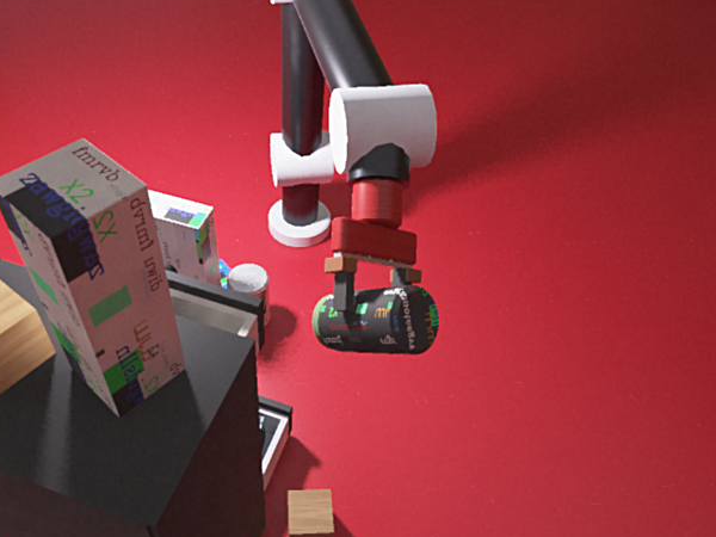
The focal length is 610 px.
**Question:** I need to know: is the jar at pixel [380, 322] over 30cm from the camera? Return a boolean.
**Answer:** True

**Question:** If you measured from the camera, would the box at pixel [96, 269] or the block at pixel [310, 519] be closer? Use a full sentence.
**Answer:** Comparing the box at pixel [96, 269] and the block at pixel [310, 519], the smaller distance from the camera belongs to the box.

**Question:** Give me the range from the camera to point [488, 497]. (Unit: cm) Roughly is fine. Use a full sentence.
**Answer:** Measured from the camera, point [488, 497] is 94cm away.

